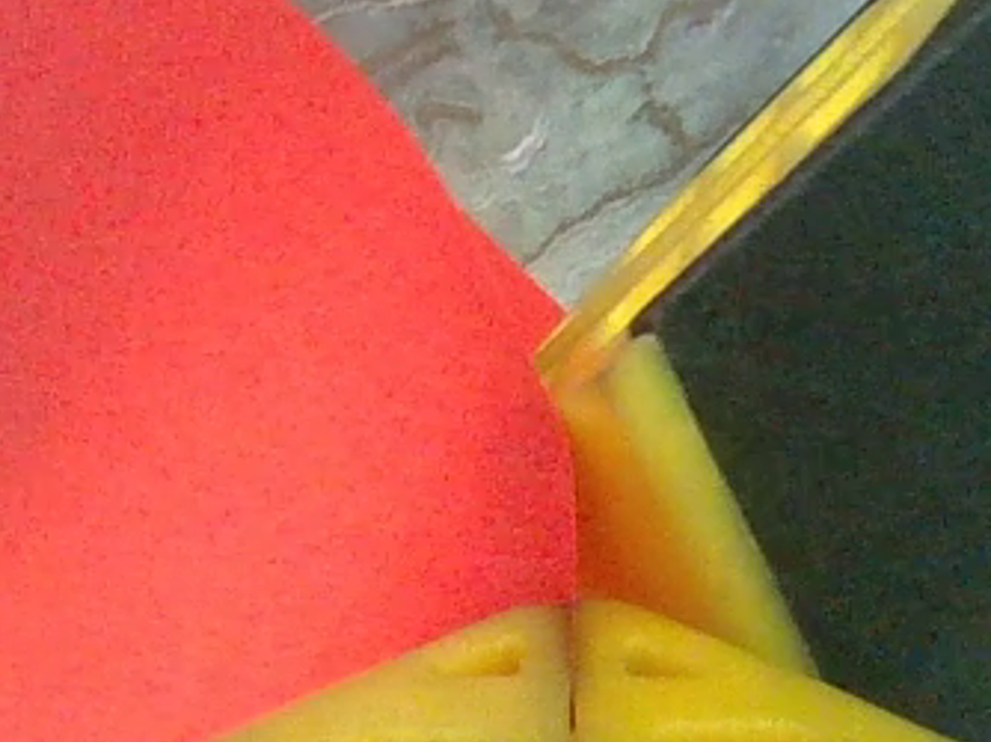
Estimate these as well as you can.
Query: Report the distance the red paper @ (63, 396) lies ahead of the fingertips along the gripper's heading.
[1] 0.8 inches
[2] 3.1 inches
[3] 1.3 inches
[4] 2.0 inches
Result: 3
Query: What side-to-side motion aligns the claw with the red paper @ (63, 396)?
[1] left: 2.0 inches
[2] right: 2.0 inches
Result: 1
